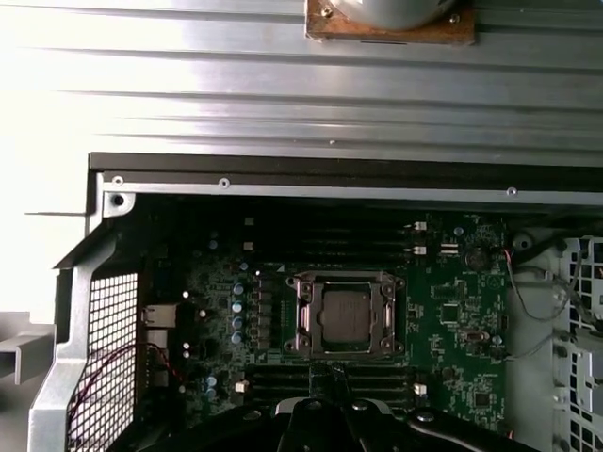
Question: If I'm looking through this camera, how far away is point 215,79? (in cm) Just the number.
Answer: 34.8

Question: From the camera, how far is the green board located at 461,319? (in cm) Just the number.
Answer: 32.6

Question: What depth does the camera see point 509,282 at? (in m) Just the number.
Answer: 0.344

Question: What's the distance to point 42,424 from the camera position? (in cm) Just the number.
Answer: 16.8

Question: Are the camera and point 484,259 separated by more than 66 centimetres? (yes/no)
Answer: No.

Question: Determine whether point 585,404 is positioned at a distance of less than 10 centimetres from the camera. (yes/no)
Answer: No.

